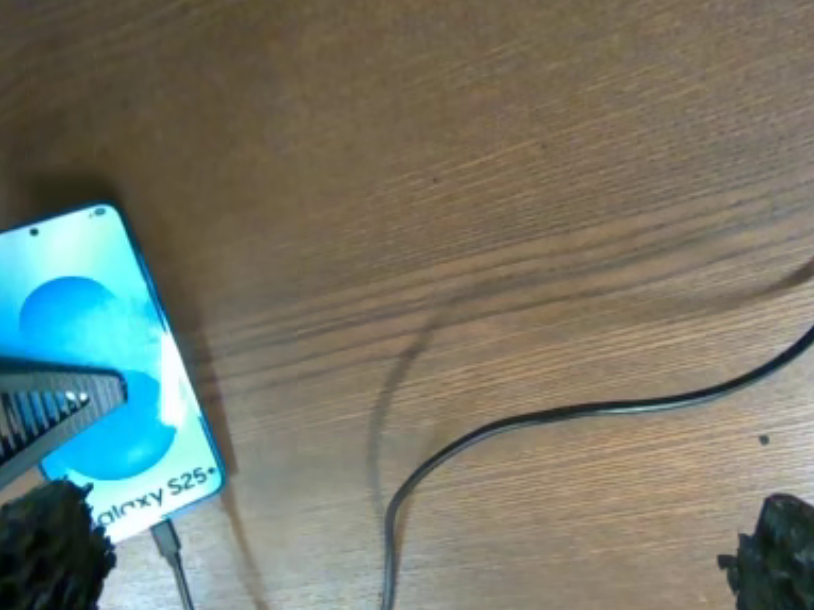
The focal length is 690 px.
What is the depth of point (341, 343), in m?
0.33
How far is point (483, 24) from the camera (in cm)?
27.6
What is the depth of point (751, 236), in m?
0.27
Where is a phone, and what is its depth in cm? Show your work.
Location: (54, 285)
Opposite edges: (25, 226), (166, 515)
Size in the image = √((166 − 25)² + (515 − 226)²) = 322 px
Real size ≈ 15.3 cm
Depth = focal length × real size / size in the image = 690 × 15.3 / 322 = 32.8 cm
